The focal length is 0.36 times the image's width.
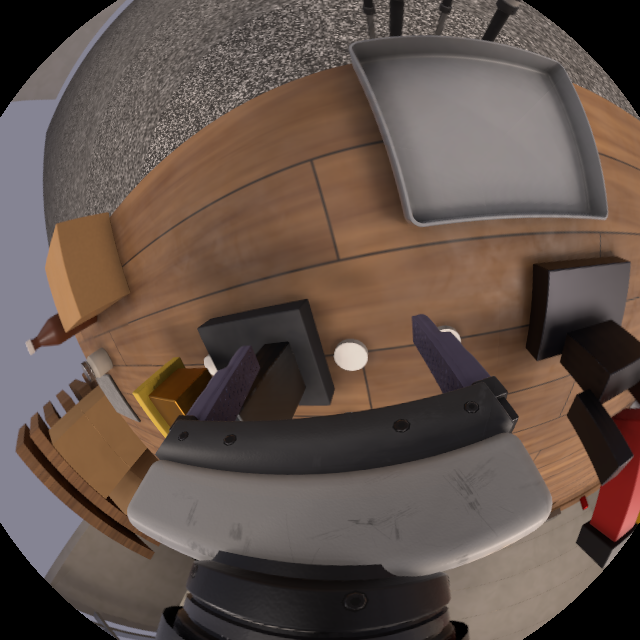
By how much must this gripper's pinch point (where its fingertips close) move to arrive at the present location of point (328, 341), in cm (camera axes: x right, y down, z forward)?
(0.2, 0.7, 9.4)

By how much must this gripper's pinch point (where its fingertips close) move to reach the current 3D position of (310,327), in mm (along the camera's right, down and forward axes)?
(-17, -9, 72)

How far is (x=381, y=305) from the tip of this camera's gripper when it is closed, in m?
0.087

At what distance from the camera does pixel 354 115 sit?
144 mm

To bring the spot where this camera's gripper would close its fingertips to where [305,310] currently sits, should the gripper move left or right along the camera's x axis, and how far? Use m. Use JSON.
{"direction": "left", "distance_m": 0.021}

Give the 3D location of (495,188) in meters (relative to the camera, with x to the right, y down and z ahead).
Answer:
(0.156, -0.117, 0.136)

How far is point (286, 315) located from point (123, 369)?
1.841 ft

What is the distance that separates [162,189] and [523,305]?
0.449m

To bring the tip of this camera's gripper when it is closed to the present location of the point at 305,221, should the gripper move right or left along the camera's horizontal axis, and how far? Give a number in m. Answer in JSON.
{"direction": "left", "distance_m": 0.021}

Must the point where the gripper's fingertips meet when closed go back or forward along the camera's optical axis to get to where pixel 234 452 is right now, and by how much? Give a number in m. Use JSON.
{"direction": "back", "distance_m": 0.097}

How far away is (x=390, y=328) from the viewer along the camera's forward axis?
22.3 centimetres

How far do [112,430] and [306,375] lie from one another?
92.99 inches

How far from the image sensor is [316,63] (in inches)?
23.99

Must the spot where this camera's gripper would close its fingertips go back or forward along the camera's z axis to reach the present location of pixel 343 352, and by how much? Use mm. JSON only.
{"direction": "forward", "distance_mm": 86}

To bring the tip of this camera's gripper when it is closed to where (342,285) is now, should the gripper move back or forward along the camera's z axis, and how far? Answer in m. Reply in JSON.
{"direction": "forward", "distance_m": 0.065}

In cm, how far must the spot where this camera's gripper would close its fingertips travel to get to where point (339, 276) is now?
8.5

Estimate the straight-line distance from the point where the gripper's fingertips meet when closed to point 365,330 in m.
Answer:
0.088

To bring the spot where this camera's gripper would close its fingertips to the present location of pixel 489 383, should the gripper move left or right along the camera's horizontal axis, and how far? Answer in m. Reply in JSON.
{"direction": "right", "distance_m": 0.056}

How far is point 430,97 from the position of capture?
0.115 meters

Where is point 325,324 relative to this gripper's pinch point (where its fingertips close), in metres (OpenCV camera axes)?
(-0.002, -0.012, 0.087)
